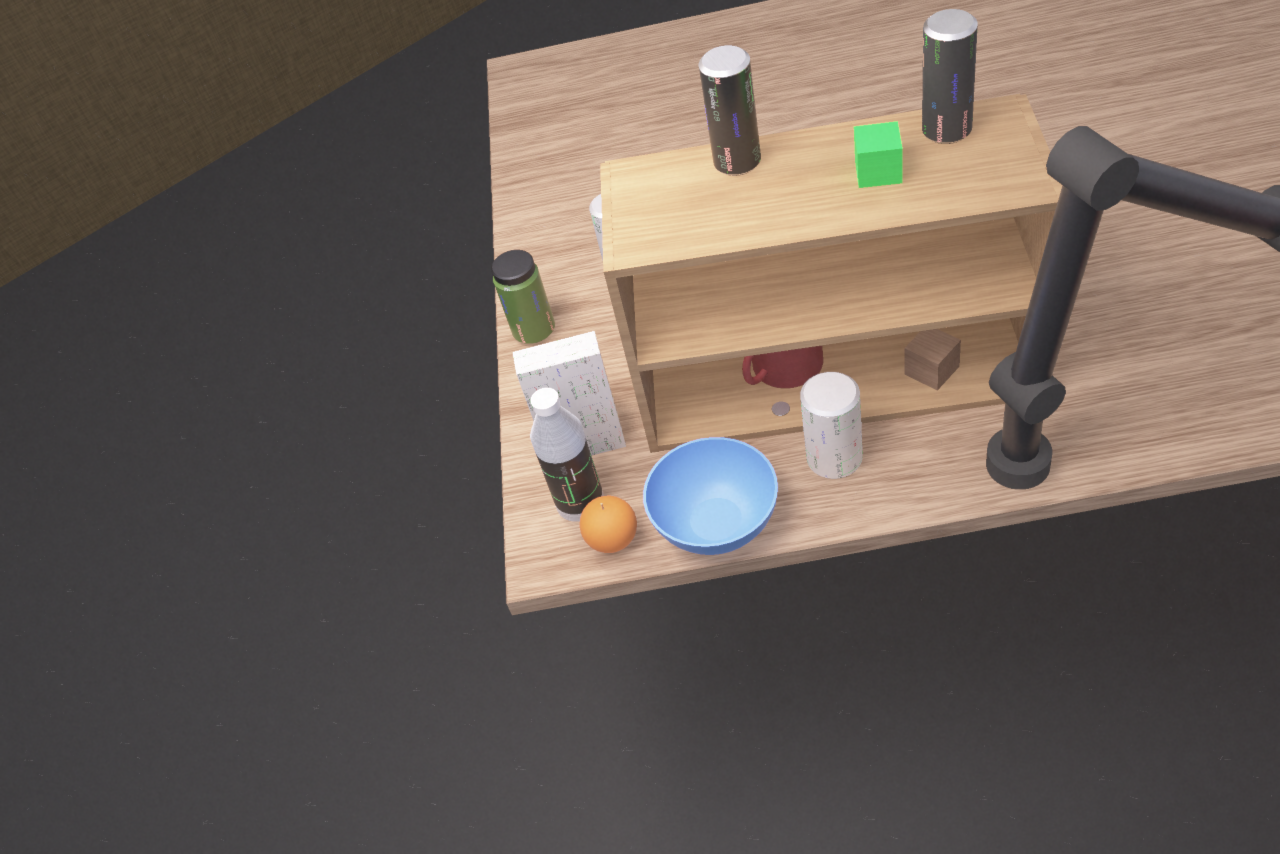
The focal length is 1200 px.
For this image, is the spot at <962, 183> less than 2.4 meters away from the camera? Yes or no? Yes.
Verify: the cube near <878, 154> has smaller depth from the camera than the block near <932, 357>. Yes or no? Yes.
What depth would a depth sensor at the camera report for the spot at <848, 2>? It's about 2.04 meters away.
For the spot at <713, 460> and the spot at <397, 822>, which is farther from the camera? The farther one is the spot at <397, 822>.
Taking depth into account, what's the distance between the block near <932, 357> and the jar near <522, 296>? About 0.53 meters.
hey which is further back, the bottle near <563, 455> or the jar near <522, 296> The jar, I'd say.
